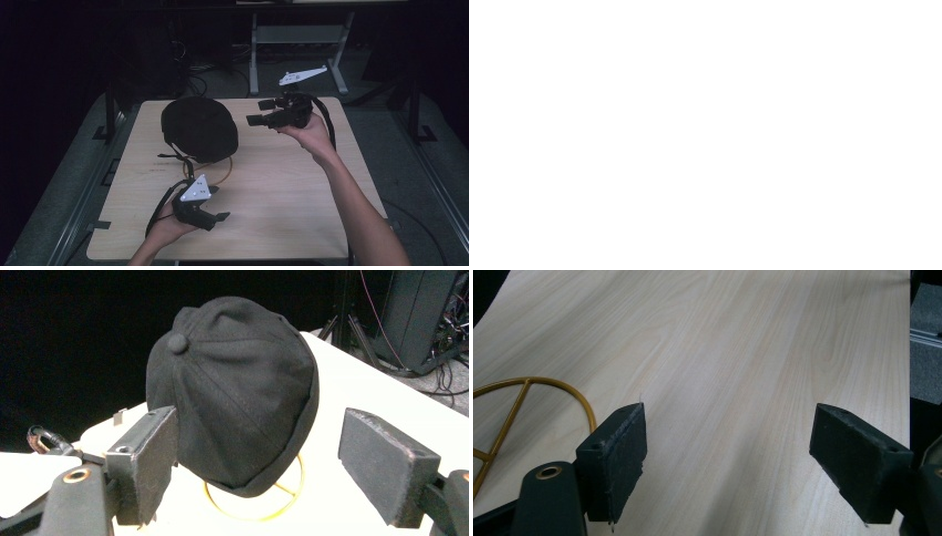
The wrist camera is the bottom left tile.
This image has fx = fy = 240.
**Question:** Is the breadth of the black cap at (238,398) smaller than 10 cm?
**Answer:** no

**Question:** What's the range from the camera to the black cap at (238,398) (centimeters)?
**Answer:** 18.3 cm

